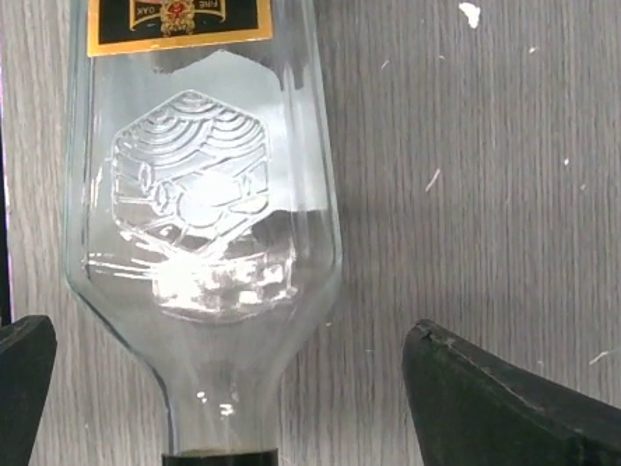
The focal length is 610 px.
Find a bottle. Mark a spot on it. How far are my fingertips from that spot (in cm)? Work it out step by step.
Where the fingertips would meet: at (222, 333), depth ≈ 14.9 cm
Bottle: at (203, 231), depth ≈ 13.8 cm
Forward = object depth − fingertip depth = 13.8 − 14.9 = -1.1 cm
Right of the fingertips ≈ -0.4 cm
Down from the fingertips ≈ -2.4 cm
Distance = √(forward² + right² + down²) = √((-1.1)² + (-0.4)² + (-2.4)²) = 2.7 cm
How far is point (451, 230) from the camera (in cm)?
23.8
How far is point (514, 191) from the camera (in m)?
0.234
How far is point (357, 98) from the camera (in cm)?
23.8
